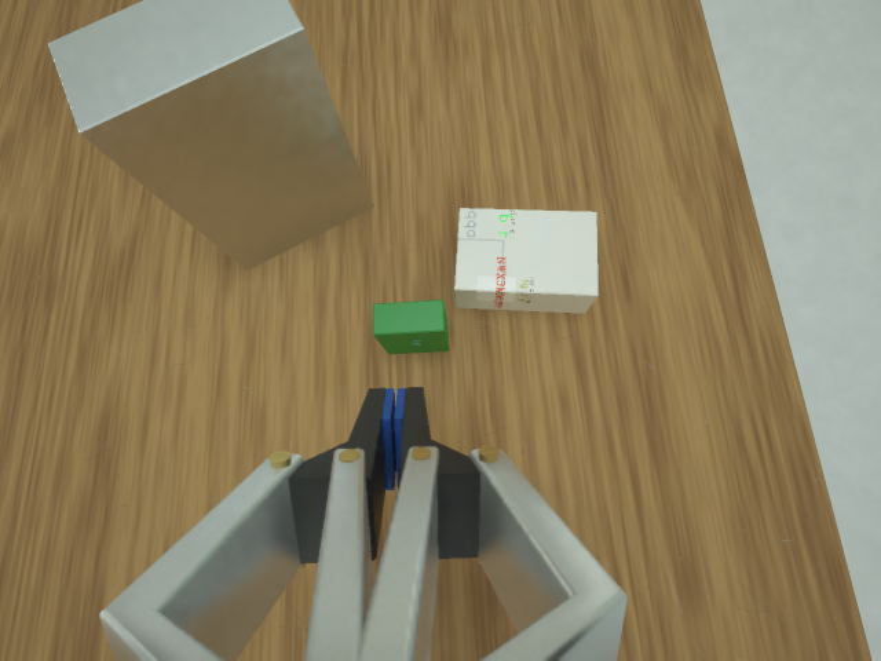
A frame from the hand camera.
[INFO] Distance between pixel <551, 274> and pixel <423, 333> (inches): 3
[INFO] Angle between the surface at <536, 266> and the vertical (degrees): 90
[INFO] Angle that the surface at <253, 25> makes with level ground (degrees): 0
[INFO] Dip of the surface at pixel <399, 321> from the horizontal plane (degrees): 0
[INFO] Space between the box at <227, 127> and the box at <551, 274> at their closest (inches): 3
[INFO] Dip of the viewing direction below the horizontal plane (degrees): 75
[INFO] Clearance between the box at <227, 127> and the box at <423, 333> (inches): 3
